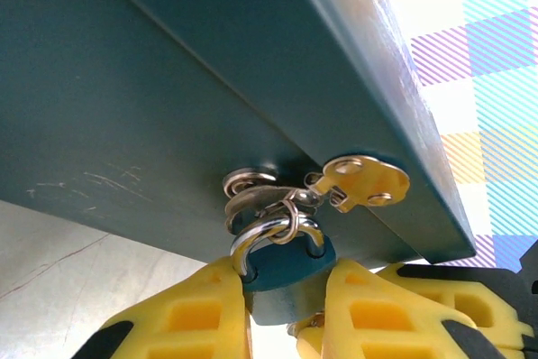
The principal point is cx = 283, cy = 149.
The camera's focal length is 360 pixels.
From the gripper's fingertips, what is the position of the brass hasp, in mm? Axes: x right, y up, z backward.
(14, 29, 24)
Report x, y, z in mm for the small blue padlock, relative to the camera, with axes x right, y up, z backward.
(0, -27, -83)
